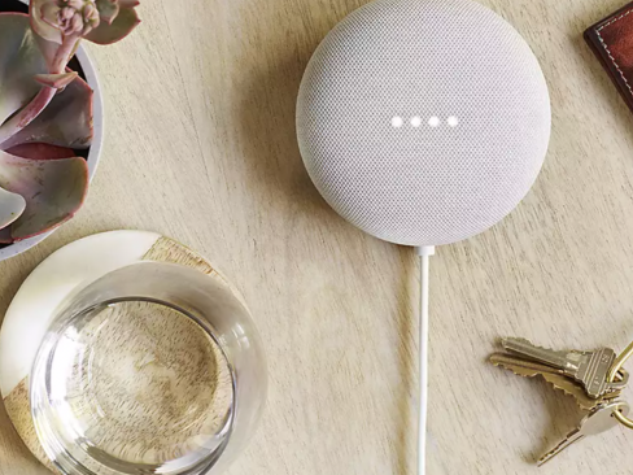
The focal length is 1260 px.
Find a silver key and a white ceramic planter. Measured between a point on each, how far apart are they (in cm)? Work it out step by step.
Silver key: pixel (573, 365), depth ≈ 50.4 cm
White ceramic planter: pixel (97, 122), depth ≈ 46.3 cm
Gap in the image plane ≈ 20.5 cm
Depth gap = 50.4 - 46.3 = 4.1 cm
Straight-line distance = √(gap in the image plane² + depth gap²) = √(20.5² + 4.1²) = 20.9 cm
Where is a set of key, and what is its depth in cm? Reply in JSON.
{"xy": [607, 375], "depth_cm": 50.5}
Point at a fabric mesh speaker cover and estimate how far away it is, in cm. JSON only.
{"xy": [445, 107], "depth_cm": 47.2}
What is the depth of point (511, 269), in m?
0.517
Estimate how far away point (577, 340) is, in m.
0.517
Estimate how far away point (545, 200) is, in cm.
51.7
